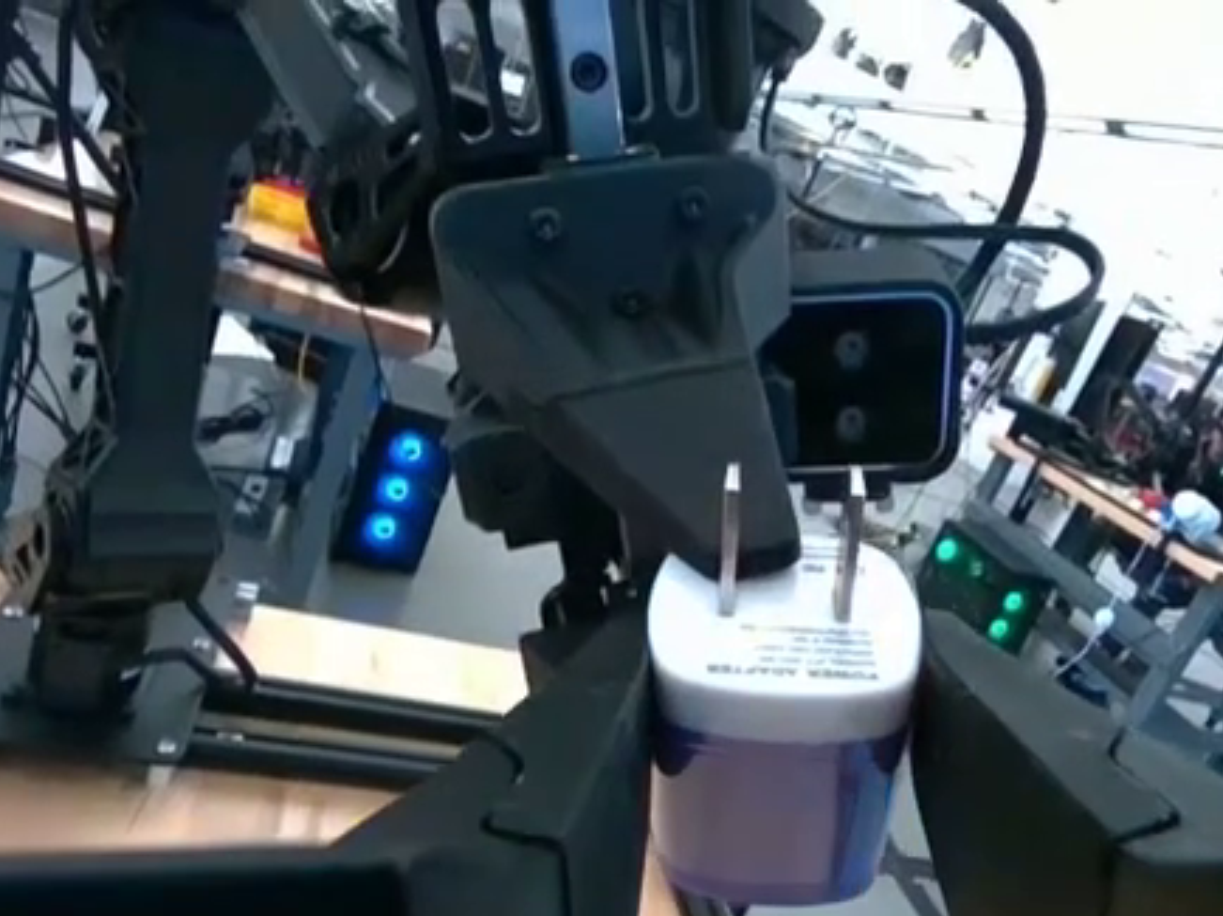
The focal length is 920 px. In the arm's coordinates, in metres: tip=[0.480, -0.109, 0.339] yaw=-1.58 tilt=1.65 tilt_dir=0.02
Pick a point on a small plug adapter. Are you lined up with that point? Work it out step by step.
Small plug adapter: pixel (776, 717)
Spot straight below the gripper: (789, 656)
Gap right in the image ≈ -0.004 m
Gap up in the image ≈ -0.018 m
Image right, in the arm's axes = (cos(yaw), sin(yaw)) = (cos(-1.58), sin(-1.58)) = (-0.009, -1.000)
Image up, in the arm's axes = (-sin(yaw), cos(yaw)) = (1.000, -0.009)
Move = gap right × image right + gap up × image up = -0.004 × (-0.009, -1.000) + (-0.018) × (1.000, -0.009) = (-0.018, 0.004) m
Target = tip + move = (0.480, -0.109) + (-0.018, 0.004) = (0.462, -0.105) m
Length of the move = √((-0.018)² + 0.004²) = 0.018 m
Lined up (within 0.02 m)? 0.018 < 0.02, so yes
